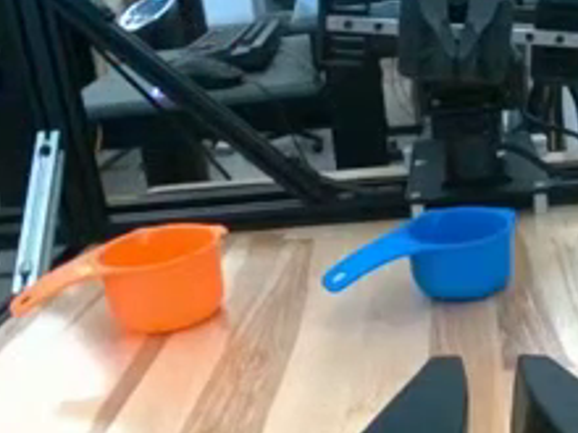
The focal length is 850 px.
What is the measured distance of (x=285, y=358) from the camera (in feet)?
1.739

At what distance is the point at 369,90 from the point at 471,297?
0.568m

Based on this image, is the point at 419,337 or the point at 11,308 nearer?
the point at 419,337

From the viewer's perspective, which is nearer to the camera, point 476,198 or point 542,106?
point 542,106

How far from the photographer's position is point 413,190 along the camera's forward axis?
28.85 inches

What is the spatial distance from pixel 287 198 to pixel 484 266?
0.287 metres

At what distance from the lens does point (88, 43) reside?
77.5cm

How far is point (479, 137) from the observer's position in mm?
721

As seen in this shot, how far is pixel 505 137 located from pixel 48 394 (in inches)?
17.25

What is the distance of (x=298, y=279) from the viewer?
0.650 meters

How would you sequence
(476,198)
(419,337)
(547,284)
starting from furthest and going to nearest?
(476,198) → (547,284) → (419,337)

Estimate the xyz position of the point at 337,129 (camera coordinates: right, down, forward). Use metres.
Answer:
(0.068, -0.112, 1.121)

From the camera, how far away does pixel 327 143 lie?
1.129 metres

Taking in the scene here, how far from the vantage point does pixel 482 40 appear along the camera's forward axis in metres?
0.556

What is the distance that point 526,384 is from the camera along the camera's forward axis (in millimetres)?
93

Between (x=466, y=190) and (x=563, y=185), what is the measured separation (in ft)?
0.283

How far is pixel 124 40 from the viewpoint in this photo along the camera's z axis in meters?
0.745

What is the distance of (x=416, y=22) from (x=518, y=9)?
75mm

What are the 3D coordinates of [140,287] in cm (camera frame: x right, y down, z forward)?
(-9.6, 4.8, 58.9)

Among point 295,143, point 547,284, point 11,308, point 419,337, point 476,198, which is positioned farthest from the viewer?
point 295,143

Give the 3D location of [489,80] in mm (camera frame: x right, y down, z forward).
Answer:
(136, -92, 565)

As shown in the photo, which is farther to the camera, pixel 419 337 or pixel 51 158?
pixel 51 158

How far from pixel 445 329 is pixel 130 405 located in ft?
0.640
